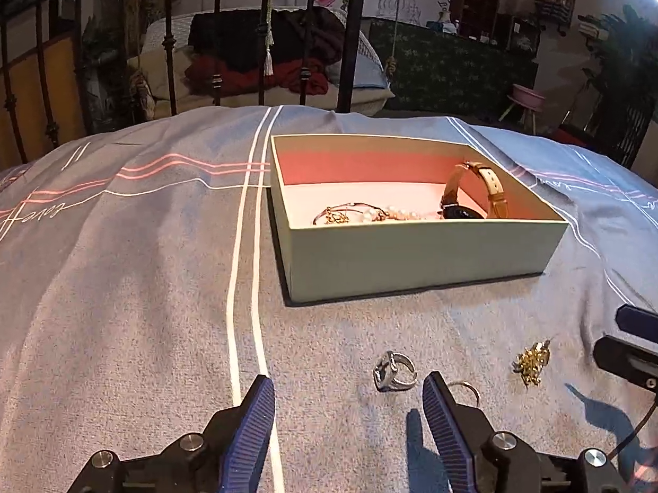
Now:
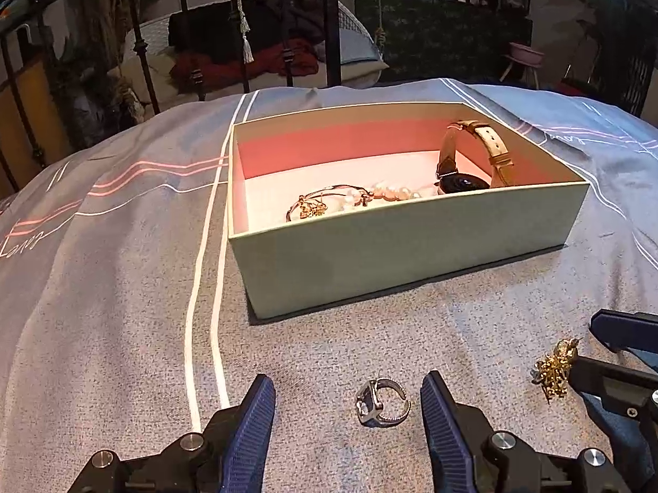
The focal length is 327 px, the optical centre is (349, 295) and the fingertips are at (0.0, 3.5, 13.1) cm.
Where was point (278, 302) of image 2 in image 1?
[310, 290]
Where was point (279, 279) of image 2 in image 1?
[312, 271]
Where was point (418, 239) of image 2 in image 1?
[428, 252]
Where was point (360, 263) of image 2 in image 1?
[382, 266]
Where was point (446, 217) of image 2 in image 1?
[449, 239]
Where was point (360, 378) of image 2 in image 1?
[378, 355]
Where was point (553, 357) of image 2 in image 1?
[530, 352]
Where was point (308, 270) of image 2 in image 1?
[336, 267]
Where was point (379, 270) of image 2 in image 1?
[392, 275]
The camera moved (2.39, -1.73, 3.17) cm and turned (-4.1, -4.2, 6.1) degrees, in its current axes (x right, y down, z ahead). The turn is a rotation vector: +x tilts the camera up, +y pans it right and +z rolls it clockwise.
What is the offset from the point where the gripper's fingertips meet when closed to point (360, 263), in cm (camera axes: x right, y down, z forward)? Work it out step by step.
Same point in image 1: (382, 266)
Lens distortion: small
Without the rotation = (382, 266) rotated by (4.1, 4.2, -6.1) degrees = (402, 237)
Disparity in x = 402 - 360 = 42 px
Pixels from centre = 402 - 349 = 53 px
Depth = (focal length · move right - pixels from centre · move ahead) / disparity = (327 · 2.39 - 53 · 3.17) / 42 = (781.53 - 168.01) / 42 = 613.52 / 42 = 14.6 cm
Right of the camera = (x - centre x) · depth / focal length = (360 - 349) · 14.6 / 327 = 0.5 cm
Down from the camera = (y - centre y) · depth / focal length = (263 - 295) · 14.6 / 327 = -1.4 cm
Offset = (right, down, depth) - fingertips = (0.5, -1.4, 14.6) - (0.0, 3.5, 13.1) = (0.5, -4.9, 1.5) cm
If I closed now, would that point be between the fingertips? no
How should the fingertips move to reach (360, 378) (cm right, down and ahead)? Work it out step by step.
Same point in image 1: (378, 355)
Lens distortion: small
Without the rotation = (378, 355) rotated by (4.1, 4.2, -6.1) degrees = (407, 327)
Disparity in y = 327 - 378 = -51 px
Pixels from centre = 327 - 295 = 32 px
Depth = (focal length · move down - pixels from centre · move ahead) / disparity = (327 · (-1.73) - 32 · 3.17) / (-51) = (-565.71 - 101.44) / (-51) = -667.15 / (-51) = 13.1 cm
Right of the camera = (x - centre x) · depth / focal length = (360 - 349) · 13.1 / 327 = 0.4 cm
Down from the camera = (y - centre y) · depth / focal length = (378 - 295) · 13.1 / 327 = 3.3 cm
Offset = (right, down, depth) - fingertips = (0.4, 3.3, 13.1) - (0.0, 3.5, 13.1) = (0.4, -0.2, 0.0) cm
If I closed now, would that point be between the fingertips? yes
